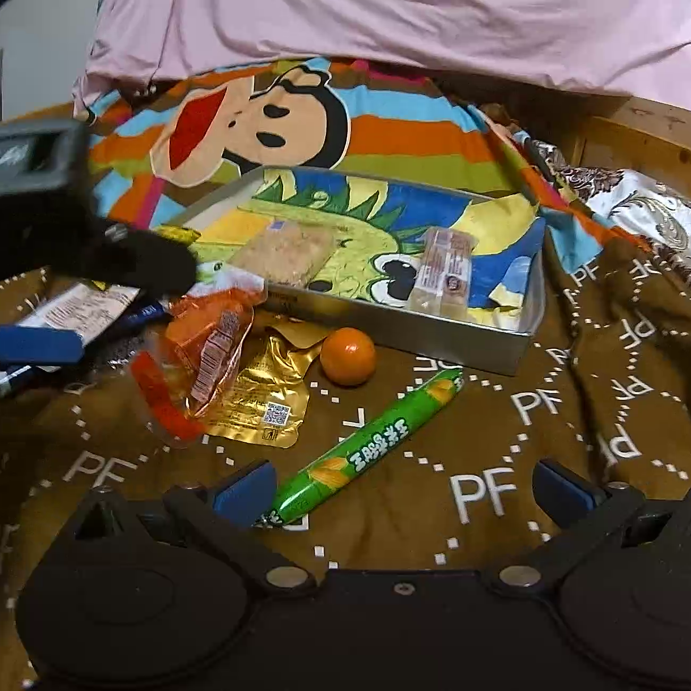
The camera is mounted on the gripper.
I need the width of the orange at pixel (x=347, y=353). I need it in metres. about 0.033 m
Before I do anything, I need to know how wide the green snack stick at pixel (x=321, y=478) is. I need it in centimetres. about 1.7 cm
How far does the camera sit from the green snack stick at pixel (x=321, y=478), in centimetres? about 17.3 cm
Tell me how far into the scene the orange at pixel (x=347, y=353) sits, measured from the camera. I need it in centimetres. about 22.9 cm
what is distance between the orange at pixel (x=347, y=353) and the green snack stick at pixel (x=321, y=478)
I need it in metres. about 0.081 m
